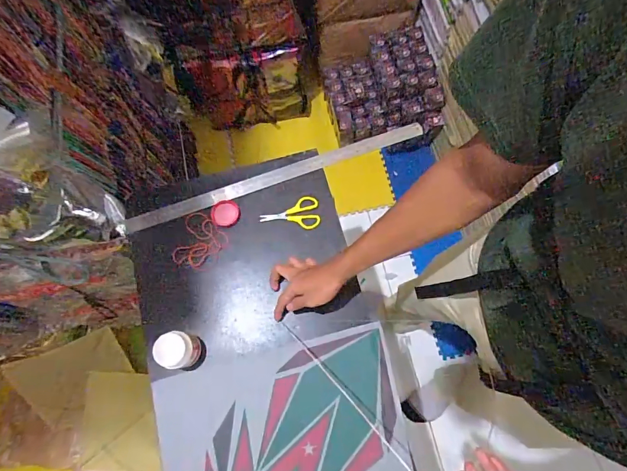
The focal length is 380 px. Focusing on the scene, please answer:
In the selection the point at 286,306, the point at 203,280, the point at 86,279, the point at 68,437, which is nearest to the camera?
the point at 286,306

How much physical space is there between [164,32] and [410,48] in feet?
2.76

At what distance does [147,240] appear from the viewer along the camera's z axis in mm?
724

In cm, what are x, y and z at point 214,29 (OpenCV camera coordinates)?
(-30.3, -63.0, 115.7)

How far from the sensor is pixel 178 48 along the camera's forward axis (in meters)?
1.19

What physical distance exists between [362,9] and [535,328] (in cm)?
127.9

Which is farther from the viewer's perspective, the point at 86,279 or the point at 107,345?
the point at 107,345

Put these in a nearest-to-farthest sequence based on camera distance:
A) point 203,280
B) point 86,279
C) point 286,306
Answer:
point 286,306 → point 203,280 → point 86,279

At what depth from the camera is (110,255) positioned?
775mm

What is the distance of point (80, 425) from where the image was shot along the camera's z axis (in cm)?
127.9

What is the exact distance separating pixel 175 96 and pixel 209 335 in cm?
103.6

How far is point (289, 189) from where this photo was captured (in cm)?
75.7

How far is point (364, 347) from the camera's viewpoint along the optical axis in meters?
0.67

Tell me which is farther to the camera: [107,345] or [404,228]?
[107,345]

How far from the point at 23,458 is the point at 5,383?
25.5 centimetres

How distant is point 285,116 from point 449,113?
64.3cm

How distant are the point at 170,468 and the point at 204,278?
313mm

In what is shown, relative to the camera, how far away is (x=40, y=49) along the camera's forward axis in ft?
2.16

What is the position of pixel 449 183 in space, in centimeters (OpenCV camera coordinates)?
(15.8, -6.0, 44.1)

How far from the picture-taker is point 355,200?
5.217ft

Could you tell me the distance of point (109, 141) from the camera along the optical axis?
2.635ft

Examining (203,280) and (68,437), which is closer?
(203,280)

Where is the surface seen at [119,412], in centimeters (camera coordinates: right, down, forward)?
(-66.4, 60.5, 129.7)
